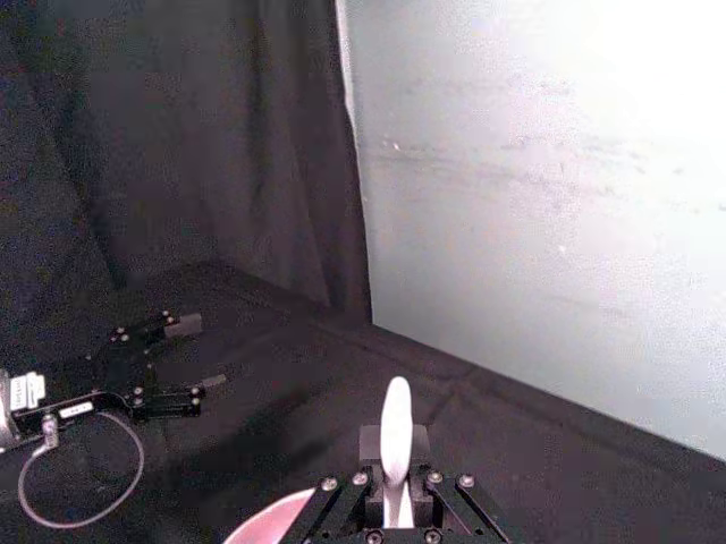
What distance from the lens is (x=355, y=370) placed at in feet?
1.76

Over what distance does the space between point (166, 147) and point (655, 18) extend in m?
0.73

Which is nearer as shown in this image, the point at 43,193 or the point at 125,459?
the point at 125,459

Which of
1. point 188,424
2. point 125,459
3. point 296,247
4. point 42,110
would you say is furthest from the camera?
point 296,247

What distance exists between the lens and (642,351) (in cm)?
68.9

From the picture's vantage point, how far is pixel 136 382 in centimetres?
36.3

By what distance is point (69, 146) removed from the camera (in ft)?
2.18

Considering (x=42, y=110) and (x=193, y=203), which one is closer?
(x=42, y=110)

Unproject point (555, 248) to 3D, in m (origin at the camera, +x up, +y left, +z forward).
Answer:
(0.039, -0.311, 0.718)

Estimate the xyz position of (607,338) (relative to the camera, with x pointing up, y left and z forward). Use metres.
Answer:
(-0.106, -0.397, 0.719)

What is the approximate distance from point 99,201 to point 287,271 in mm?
374

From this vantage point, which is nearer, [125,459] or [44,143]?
[125,459]

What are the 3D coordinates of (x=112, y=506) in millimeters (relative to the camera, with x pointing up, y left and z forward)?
(-201, 215, 381)

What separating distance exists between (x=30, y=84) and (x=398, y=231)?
639mm

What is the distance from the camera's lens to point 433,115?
2.520 feet

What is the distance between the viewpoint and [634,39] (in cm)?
55.1

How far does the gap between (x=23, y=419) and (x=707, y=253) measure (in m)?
0.77

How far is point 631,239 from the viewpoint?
0.64 m

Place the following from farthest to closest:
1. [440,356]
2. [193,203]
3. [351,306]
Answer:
[351,306] → [193,203] → [440,356]

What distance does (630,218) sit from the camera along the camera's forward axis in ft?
2.07

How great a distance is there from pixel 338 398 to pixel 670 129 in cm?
53.2

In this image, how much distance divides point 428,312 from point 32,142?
2.418 feet

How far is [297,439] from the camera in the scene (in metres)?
0.45
